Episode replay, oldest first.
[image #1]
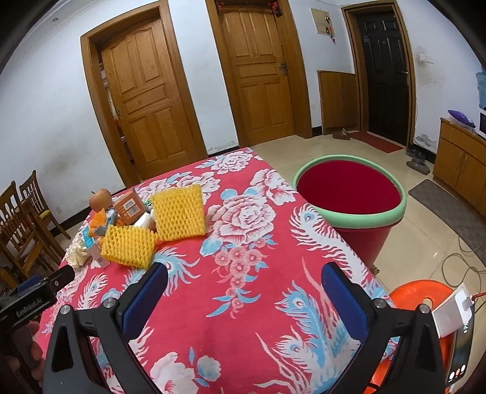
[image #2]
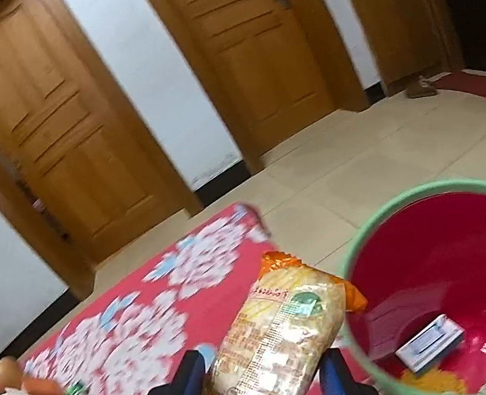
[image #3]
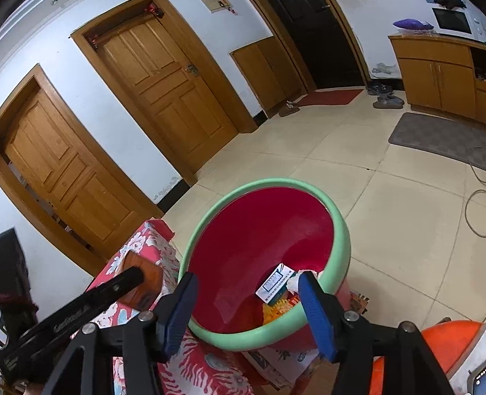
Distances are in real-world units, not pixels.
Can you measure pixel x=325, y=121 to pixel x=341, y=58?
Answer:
101.9 cm.
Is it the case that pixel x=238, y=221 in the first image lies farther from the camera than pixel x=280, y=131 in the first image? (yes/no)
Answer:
No.
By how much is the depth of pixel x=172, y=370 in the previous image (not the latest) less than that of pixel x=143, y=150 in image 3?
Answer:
139.6 cm.
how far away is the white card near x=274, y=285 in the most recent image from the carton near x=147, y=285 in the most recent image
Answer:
29.0 cm.
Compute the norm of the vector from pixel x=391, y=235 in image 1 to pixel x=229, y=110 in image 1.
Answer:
176.4 cm.
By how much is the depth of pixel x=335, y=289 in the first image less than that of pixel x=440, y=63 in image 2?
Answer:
205.6 cm.
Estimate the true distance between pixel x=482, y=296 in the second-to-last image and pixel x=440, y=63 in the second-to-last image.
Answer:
255.5 cm.
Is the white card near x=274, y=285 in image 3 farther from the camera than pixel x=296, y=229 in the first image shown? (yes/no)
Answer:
Yes.
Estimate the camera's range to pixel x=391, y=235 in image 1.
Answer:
76.8 cm.
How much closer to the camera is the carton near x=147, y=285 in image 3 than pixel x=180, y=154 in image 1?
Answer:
182.6 cm.
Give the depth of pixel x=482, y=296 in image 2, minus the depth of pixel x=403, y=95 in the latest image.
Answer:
-96.0 cm.
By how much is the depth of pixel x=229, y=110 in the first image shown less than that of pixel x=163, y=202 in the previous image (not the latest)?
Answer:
36.6 cm.
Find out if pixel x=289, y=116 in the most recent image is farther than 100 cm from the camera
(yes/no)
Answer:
Yes.
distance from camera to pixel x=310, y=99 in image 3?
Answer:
214.2 cm.
